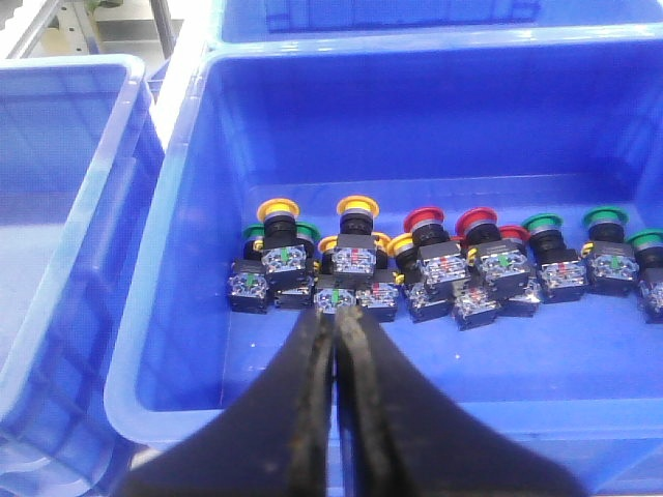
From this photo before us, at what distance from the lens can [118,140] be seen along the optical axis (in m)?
0.373

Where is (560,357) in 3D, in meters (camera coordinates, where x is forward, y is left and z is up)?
(0.415, -0.185, -0.107)

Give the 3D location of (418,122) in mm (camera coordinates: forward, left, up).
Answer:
(484, -81, 98)

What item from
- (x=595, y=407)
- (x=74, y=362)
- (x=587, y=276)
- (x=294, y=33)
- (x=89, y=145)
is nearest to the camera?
(x=595, y=407)

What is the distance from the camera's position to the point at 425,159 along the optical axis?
52.2 centimetres

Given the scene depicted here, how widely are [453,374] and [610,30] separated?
319 mm

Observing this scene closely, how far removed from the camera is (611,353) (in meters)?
0.414

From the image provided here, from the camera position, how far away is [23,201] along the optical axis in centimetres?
55.0

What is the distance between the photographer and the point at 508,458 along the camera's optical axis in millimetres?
62

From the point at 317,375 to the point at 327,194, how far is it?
1.458 feet

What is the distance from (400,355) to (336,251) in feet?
1.075

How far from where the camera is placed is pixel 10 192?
55.2 cm

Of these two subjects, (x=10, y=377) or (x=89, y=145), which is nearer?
(x=10, y=377)

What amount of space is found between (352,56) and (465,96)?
4.39 inches

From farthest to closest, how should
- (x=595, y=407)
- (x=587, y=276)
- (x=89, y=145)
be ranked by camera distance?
1. (x=89, y=145)
2. (x=587, y=276)
3. (x=595, y=407)

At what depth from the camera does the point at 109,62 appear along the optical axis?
17.03 inches

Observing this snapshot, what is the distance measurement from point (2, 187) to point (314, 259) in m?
0.356

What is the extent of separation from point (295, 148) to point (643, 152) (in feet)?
1.103

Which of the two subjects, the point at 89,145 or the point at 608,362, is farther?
the point at 89,145

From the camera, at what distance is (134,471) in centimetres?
6.1

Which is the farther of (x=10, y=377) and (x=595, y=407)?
(x=10, y=377)

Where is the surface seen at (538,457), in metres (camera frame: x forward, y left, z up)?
(0.063, -0.025, -0.029)

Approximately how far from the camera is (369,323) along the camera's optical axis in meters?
0.111
